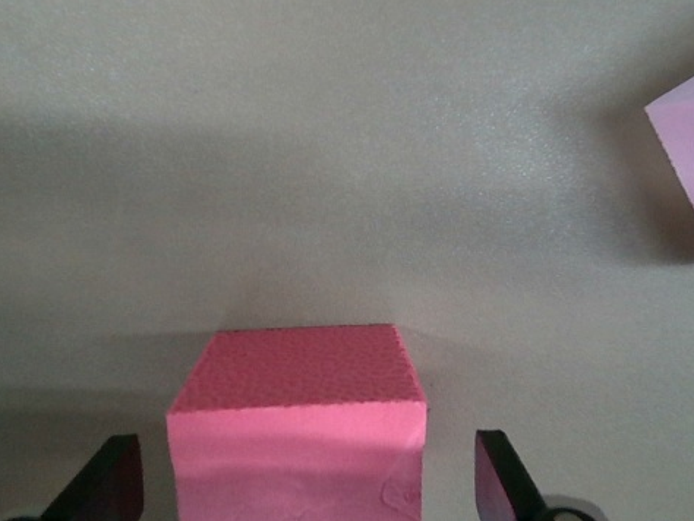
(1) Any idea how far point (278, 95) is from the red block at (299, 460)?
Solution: approx. 106 millimetres
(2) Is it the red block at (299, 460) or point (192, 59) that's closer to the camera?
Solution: the red block at (299, 460)
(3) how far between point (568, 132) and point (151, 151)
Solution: approx. 131 millimetres
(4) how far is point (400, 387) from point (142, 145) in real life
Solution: approx. 107 millimetres
